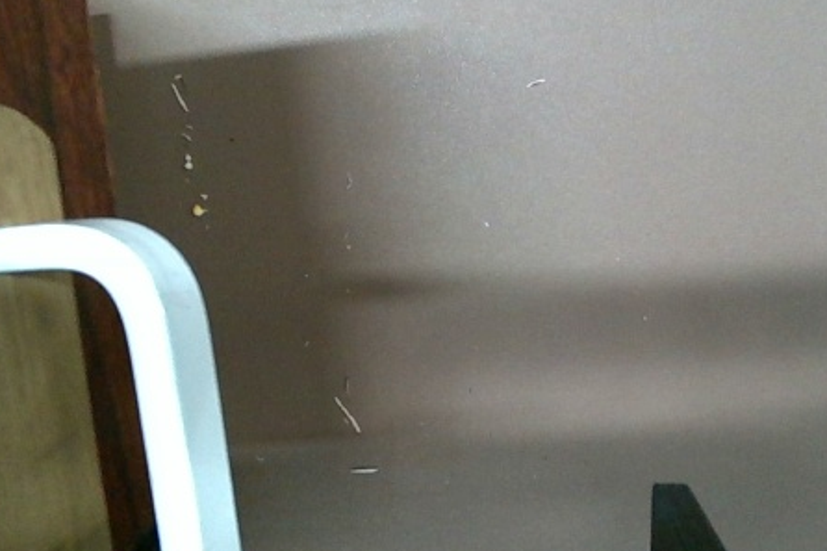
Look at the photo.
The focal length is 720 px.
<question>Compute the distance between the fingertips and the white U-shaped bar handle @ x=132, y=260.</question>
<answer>About 90 mm.</answer>
